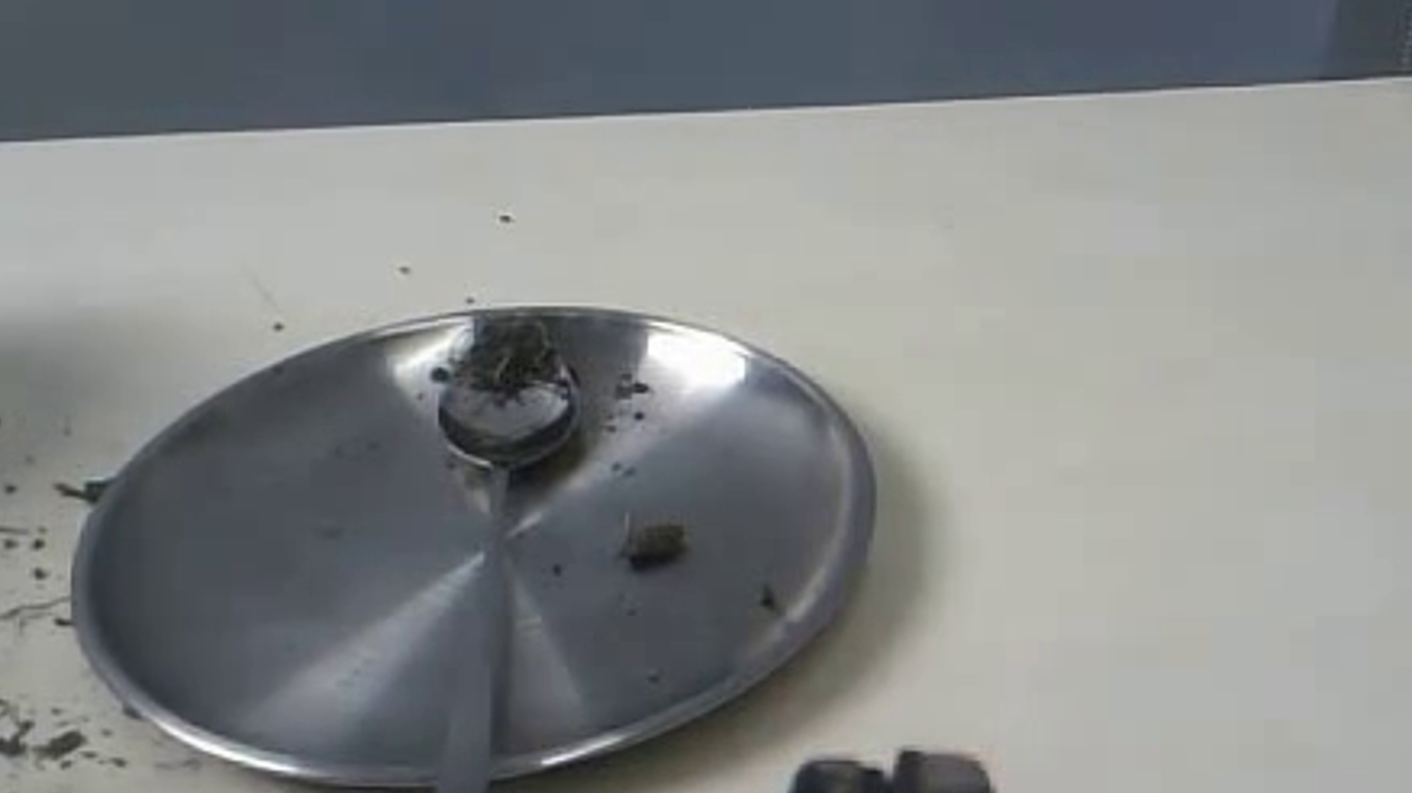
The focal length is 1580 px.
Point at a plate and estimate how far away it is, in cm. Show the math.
Location: (256, 610)
Edge pixels: (120, 696), (830, 397)
Apparent span = √((830 − 120)² + (696 − 397)²) = 770 px
Real span ≈ 19.9 cm
Distance from the camera = focal length × real span ÷ apparent span = 1580 × 19.9 ÷ 770 = 40.8 cm
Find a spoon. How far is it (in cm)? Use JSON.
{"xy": [485, 546], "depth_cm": 43.0}
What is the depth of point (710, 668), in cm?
38.6
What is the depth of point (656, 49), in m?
0.908
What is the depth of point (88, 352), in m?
0.520
